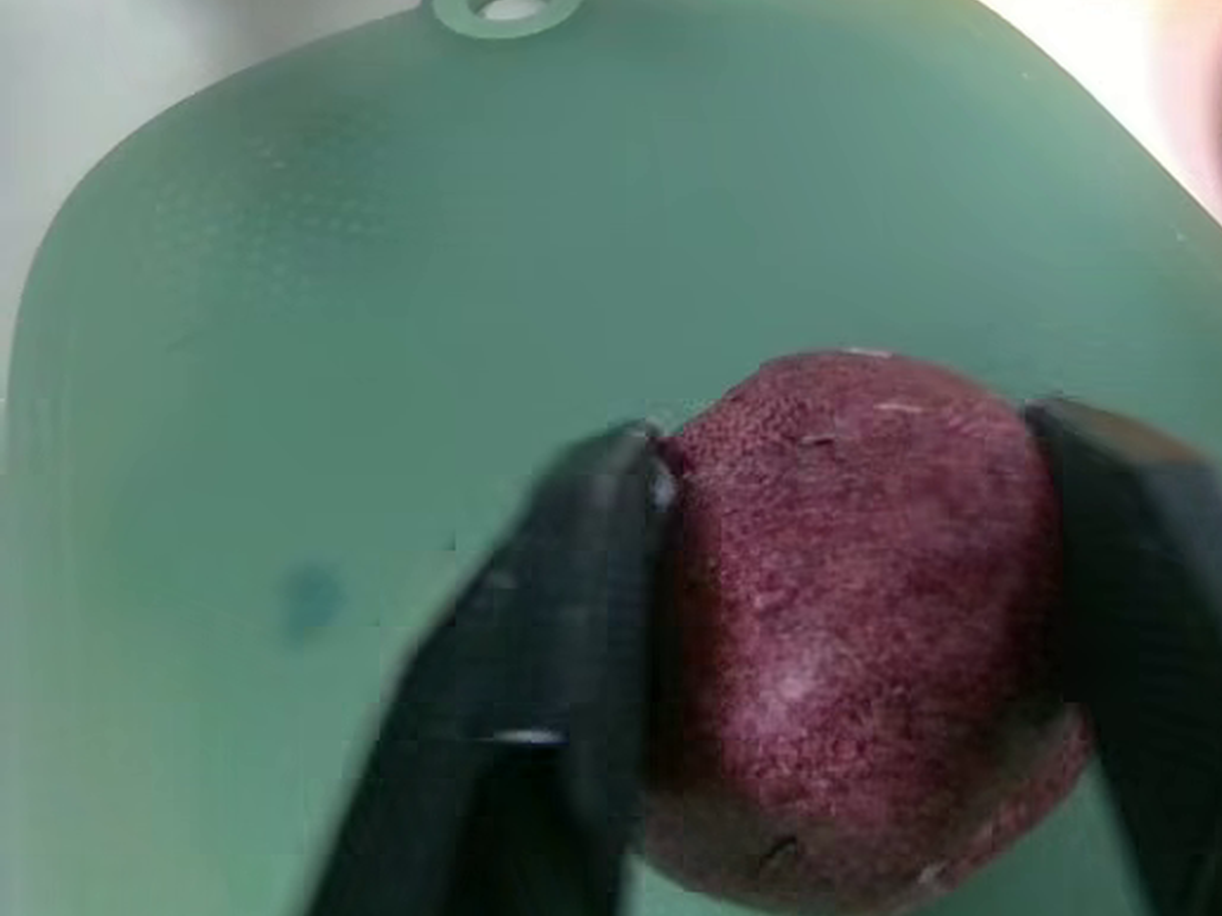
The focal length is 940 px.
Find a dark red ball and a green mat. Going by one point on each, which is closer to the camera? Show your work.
Dark red ball: at (860, 625), depth ≈ 7.9 cm
Green mat: at (285, 340), depth ≈ 17.0 cm
Depths: 7.9 < 17.0
Closer: dark red ball
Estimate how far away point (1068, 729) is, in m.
0.088
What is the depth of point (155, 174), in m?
0.193
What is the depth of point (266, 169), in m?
0.193
